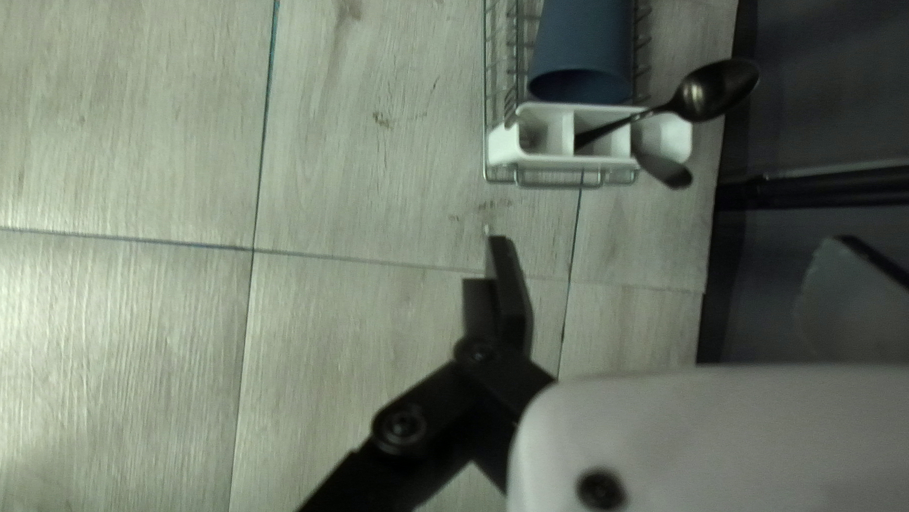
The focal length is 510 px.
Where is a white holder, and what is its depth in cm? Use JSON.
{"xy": [531, 144], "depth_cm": 43.4}
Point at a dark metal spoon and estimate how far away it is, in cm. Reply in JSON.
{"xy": [721, 82], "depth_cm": 36.1}
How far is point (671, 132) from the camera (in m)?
0.451
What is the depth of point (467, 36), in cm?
48.6
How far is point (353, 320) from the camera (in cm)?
47.8
